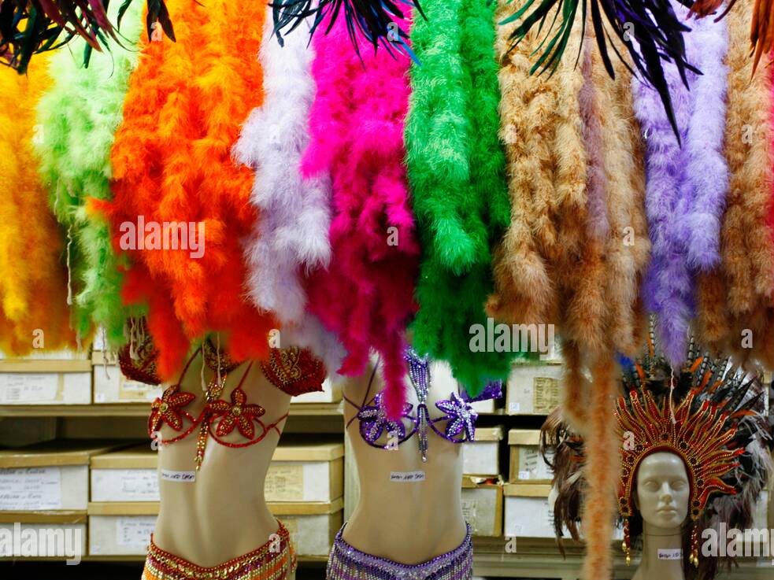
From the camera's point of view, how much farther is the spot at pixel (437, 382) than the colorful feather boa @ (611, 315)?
Approximately 0.49 m
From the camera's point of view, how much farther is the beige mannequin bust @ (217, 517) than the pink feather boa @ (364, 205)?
Approximately 0.49 m
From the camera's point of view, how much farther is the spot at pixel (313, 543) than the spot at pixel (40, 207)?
Approximately 0.89 m
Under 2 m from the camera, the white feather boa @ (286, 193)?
Yes
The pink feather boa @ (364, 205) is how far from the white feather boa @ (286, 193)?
Approximately 0.12 m
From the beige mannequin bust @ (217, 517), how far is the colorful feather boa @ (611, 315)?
Approximately 0.96 m
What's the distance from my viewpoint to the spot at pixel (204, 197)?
Approximately 1.73 m
